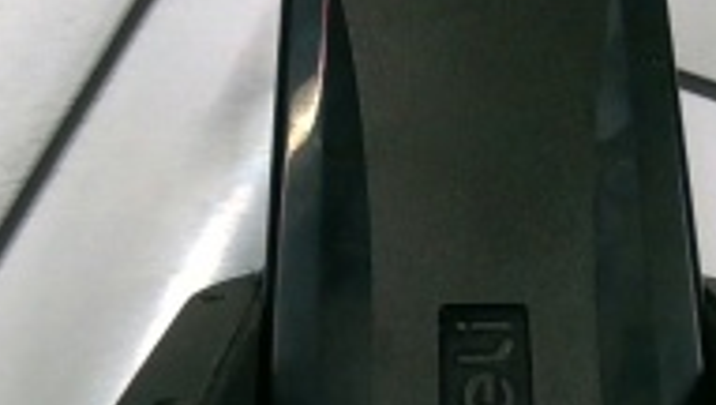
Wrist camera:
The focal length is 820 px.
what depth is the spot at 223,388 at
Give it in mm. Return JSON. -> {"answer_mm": 72}
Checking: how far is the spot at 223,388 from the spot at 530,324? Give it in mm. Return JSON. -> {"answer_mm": 31}
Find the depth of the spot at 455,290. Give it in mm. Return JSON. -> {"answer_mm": 82}
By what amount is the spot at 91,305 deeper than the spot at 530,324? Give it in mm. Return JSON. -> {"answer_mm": 47}
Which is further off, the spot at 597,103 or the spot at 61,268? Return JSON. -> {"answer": "spot at 61,268"}
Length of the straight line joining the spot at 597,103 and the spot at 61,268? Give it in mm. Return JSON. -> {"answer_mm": 86}
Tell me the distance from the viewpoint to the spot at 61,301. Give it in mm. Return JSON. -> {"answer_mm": 127}
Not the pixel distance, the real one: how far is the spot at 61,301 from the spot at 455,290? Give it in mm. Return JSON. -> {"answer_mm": 72}
